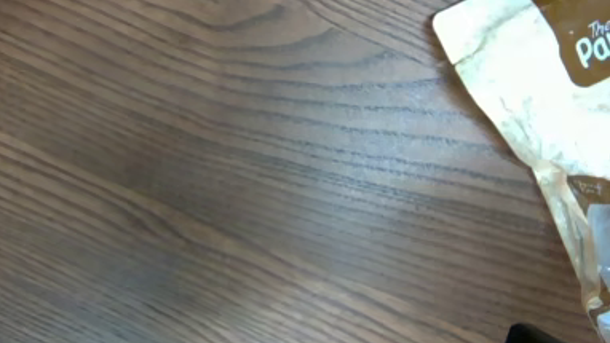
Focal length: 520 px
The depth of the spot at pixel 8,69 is 26.1 cm.
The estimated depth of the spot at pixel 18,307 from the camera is 27.1 cm.
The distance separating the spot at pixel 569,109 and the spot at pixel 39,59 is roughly 27.9 cm.
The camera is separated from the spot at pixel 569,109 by 28.4 cm.
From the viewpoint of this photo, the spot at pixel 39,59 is 26.2 cm away.
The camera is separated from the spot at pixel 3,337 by 27.2 cm.
